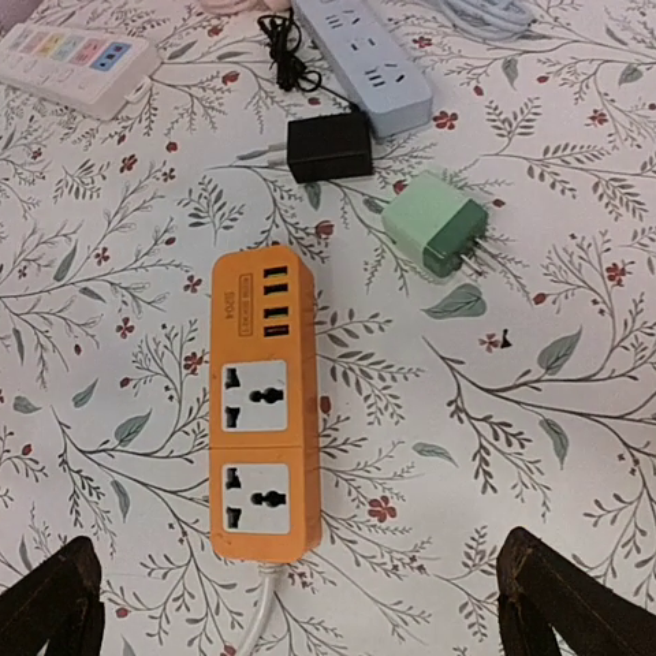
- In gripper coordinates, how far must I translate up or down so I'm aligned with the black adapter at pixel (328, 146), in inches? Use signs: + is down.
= -2.9
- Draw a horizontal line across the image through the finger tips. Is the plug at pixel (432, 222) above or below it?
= above
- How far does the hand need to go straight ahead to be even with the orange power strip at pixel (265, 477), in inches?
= 3.9
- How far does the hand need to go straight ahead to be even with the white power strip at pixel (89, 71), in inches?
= 13.6
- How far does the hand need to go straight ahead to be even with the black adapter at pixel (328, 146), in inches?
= 8.5
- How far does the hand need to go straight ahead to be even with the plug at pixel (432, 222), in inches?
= 6.5
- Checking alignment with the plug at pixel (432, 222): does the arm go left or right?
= right
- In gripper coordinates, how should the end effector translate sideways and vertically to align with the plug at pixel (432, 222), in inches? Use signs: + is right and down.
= [2.8, -1.6]
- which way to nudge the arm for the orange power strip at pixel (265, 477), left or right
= left
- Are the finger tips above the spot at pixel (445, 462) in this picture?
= no
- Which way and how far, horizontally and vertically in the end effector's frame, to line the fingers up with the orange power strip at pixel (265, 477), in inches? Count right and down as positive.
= [-0.5, 2.6]
